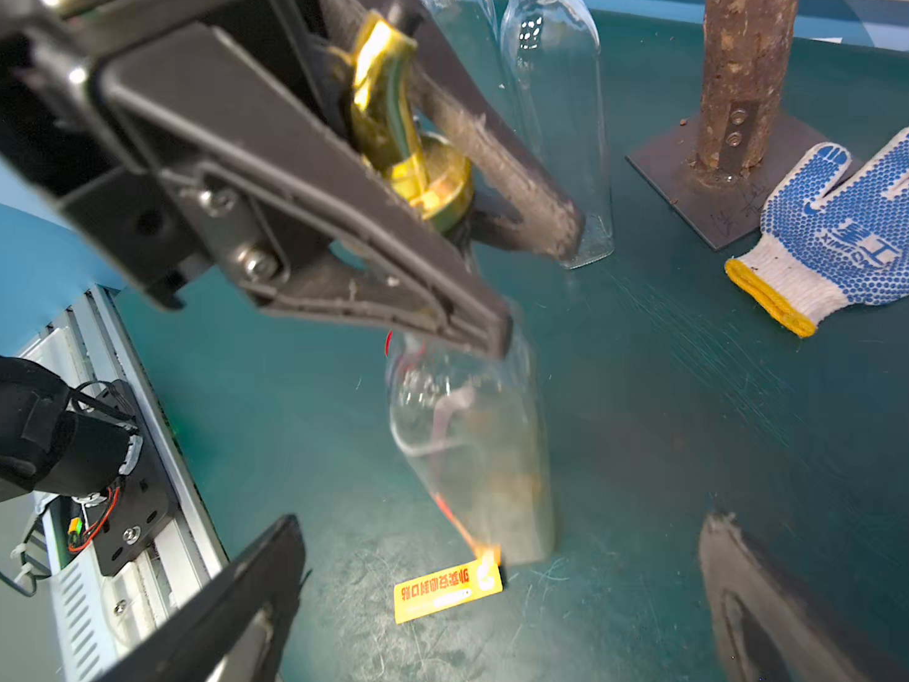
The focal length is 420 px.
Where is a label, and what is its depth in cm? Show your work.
Location: (424, 595)
Edge pixels: (394, 604), (499, 571)
Apparent span = √((499 - 394)² + (604 - 571)²) = 110 px
Actual span ≈ 7.9 cm
Depth = focal length × actual span / apparent span = 420 × 7.9 / 110 = 30.2 cm
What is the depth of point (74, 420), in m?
0.365
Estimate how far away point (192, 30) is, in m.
0.082
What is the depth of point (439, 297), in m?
0.096
